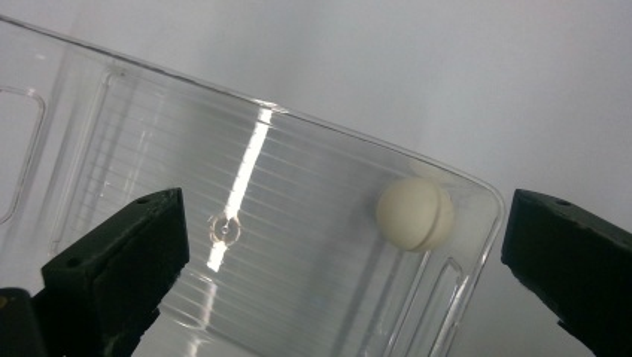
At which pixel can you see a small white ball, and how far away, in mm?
(413, 214), 163 mm

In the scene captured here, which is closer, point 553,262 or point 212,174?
point 553,262

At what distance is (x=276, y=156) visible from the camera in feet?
0.720

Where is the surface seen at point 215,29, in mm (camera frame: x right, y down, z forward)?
(-71, -106, 227)

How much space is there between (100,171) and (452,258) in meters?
0.260

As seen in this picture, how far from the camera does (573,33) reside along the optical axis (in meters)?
0.187

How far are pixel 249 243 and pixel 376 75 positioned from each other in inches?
5.54

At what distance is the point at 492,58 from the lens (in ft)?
0.639

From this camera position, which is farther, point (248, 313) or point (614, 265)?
point (248, 313)

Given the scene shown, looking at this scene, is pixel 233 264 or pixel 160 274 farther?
pixel 233 264

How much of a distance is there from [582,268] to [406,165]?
0.139m

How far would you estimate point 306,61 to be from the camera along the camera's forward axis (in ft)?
0.707

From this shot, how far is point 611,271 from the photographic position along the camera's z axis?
0.064 meters

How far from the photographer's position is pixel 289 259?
21.9cm

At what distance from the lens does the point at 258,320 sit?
8.78 inches

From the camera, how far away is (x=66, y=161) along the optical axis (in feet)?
0.828

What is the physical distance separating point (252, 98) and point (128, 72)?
10.1cm

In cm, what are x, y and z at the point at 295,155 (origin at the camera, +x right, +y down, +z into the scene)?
(-1.4, -1.6, 21.7)
